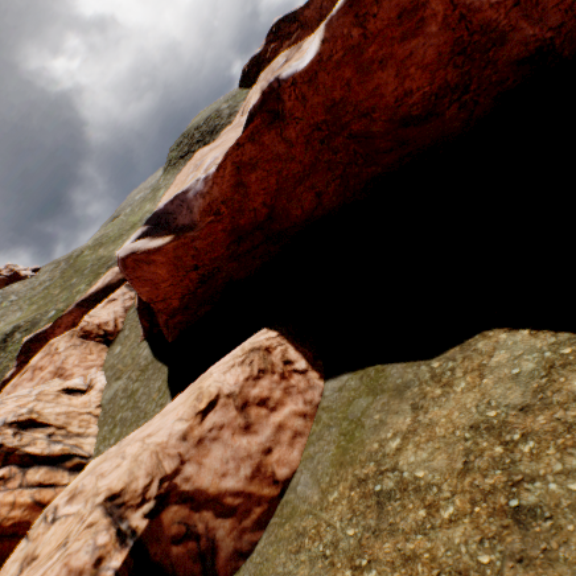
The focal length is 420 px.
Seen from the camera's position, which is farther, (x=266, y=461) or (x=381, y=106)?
(x=381, y=106)

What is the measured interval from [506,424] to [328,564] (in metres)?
5.17

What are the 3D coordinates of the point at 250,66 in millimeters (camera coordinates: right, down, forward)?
(-5286, -30723, 60991)

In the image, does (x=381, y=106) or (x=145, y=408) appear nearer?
(x=381, y=106)

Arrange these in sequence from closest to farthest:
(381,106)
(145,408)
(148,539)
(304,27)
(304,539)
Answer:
(304,539) → (148,539) → (381,106) → (145,408) → (304,27)

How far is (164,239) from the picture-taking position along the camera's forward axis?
2008 cm

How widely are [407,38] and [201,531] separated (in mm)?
16485

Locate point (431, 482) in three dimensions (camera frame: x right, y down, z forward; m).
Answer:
(3.21, 4.39, 9.22)

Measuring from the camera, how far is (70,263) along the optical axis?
61.2m

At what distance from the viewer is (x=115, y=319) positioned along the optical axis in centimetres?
3234

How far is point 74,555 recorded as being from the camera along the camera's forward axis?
414 inches

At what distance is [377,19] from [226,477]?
14.9 m

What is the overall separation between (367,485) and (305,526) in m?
2.00

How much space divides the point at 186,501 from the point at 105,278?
3057 centimetres

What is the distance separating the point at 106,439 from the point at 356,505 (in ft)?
53.0

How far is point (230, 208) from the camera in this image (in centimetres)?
1884

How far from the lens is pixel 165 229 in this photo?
2076 centimetres

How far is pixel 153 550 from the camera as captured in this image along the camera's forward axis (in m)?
11.2

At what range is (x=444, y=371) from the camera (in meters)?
11.0

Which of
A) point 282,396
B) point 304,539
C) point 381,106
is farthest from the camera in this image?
point 381,106

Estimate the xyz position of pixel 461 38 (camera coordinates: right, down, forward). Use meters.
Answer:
(5.79, -8.25, 14.54)

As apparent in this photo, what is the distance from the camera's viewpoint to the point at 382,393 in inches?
467

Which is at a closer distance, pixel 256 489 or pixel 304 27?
pixel 256 489
